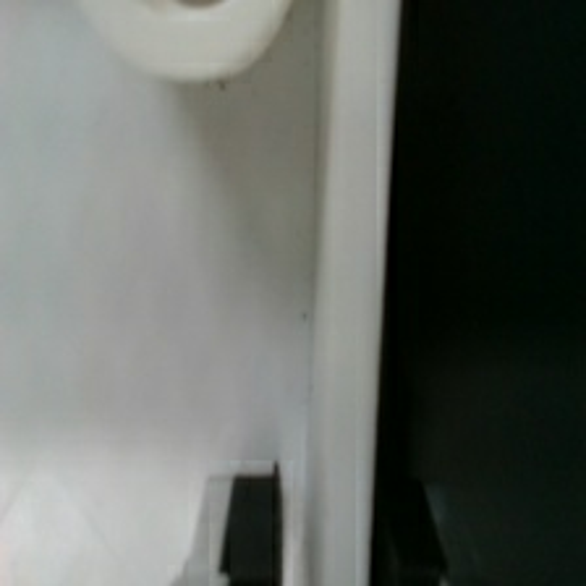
What is the depth value of point (145, 82)? [millimeters] -> 74 millimeters
How distant is point (95, 273) from point (453, 210)? [millimeters] -> 69 millimeters
What's the depth to point (571, 422)? [millimeters] -> 90 millimeters
Can you measure point (571, 422) to point (273, 90)? [millimeters] -> 75 millimeters
